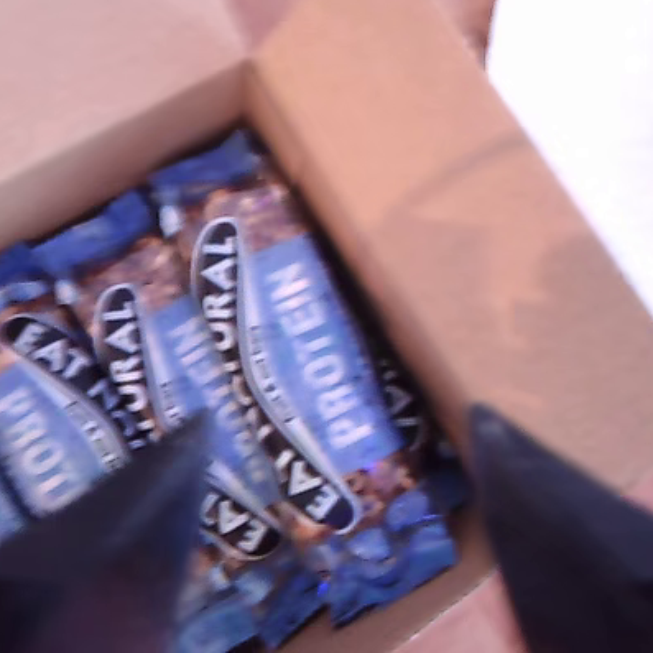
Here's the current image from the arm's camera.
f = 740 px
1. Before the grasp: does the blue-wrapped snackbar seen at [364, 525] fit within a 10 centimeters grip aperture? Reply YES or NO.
YES.
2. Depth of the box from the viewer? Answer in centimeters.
17.5 centimeters.
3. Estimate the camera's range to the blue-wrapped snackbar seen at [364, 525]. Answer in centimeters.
20.5 centimeters.
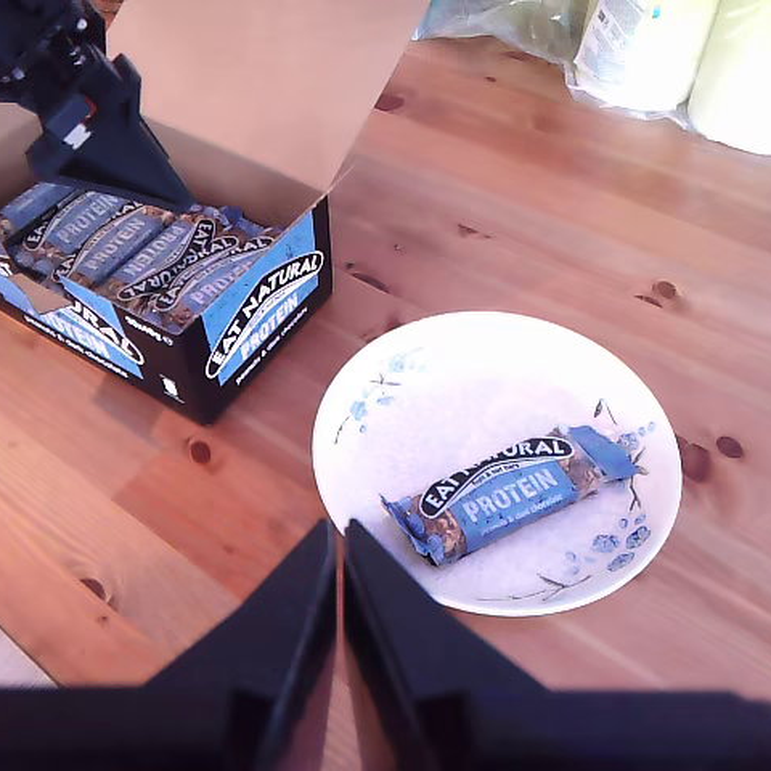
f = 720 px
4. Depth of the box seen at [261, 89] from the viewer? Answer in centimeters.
48.7 centimeters.
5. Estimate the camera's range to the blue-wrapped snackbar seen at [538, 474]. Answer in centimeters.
38.9 centimeters.
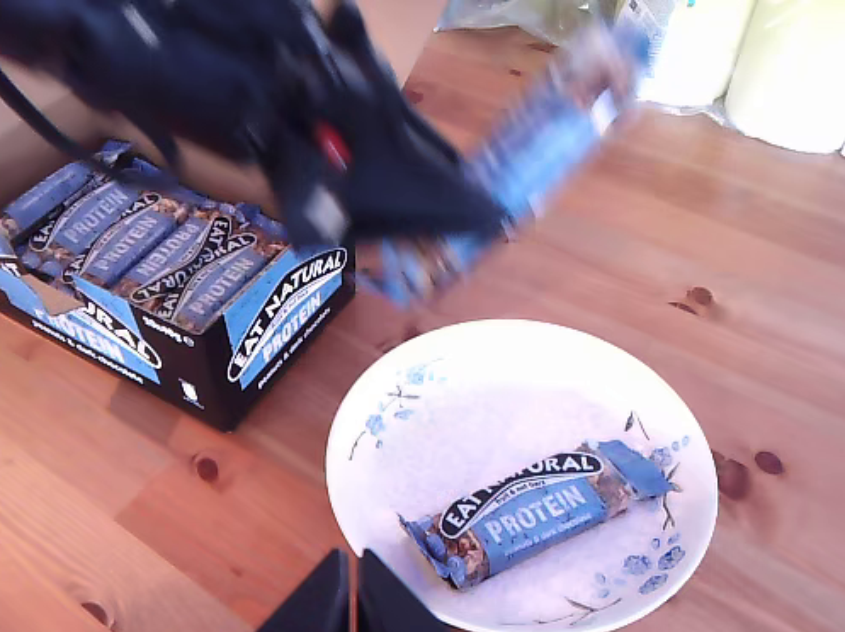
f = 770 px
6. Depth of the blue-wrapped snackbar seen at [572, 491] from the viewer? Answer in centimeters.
38.9 centimeters.
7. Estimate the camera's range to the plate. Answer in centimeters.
44.9 centimeters.
